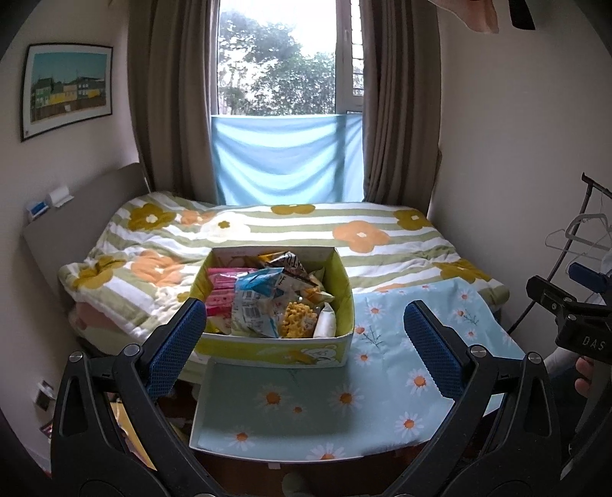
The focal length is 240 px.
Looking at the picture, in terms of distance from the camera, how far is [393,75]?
113.4 cm

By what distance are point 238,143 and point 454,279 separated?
4.980ft

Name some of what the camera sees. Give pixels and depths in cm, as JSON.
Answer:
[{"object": "bed", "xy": [291, 229], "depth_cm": 123.0}, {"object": "daisy-print tabletop", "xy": [344, 398], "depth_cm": 34.5}, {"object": "blue cloth", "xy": [283, 161], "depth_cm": 161.4}]

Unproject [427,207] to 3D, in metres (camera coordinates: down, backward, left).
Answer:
(-0.189, -1.528, -0.873)

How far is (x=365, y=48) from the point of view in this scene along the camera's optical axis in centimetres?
108.9

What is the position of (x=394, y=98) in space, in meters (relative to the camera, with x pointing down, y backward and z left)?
(-0.841, -1.220, -0.550)

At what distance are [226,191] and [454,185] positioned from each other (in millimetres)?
1581

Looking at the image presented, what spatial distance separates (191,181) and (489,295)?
1.849 m

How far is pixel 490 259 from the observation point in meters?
0.906

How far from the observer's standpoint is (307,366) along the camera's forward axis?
397 millimetres

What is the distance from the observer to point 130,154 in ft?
4.110

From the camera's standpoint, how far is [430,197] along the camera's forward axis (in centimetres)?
148.8

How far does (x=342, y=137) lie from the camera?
61.06 inches

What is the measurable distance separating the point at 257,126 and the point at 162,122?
0.673 m

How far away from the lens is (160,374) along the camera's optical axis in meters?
0.061

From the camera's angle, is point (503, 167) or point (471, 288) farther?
point (503, 167)

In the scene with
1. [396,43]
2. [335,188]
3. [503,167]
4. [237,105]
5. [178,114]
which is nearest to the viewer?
[503,167]
